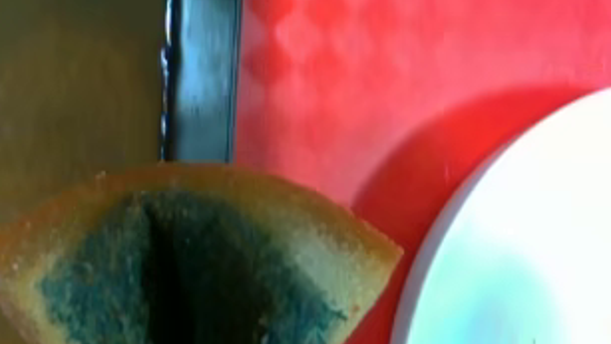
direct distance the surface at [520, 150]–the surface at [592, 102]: 1.2 inches.
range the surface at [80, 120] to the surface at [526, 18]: 5.9 inches.
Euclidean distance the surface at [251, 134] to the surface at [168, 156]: 1.0 inches.
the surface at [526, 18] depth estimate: 9.0 inches.
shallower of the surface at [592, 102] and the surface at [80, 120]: The surface at [80, 120].
